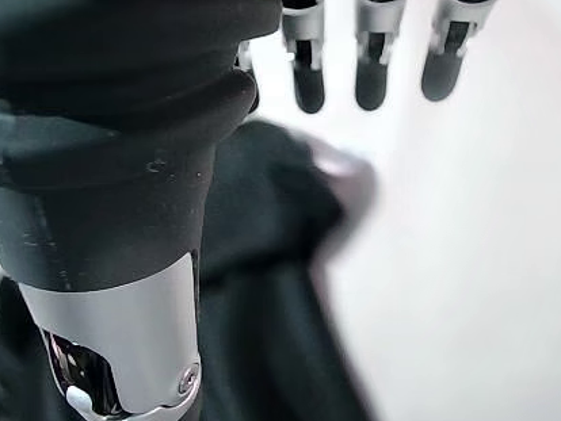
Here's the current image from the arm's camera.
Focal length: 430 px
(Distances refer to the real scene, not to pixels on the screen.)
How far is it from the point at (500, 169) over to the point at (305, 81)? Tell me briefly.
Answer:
They're about 0.175 meters apart.
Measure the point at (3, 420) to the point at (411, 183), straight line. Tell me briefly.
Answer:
Close to 0.413 meters.
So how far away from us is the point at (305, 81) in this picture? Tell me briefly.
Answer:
Around 0.154 meters.
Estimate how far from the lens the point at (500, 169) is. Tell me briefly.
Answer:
Roughly 0.266 meters from the viewpoint.
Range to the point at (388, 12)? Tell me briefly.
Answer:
Approximately 0.126 meters.
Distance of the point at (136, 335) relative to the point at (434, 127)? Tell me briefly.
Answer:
approx 0.281 meters
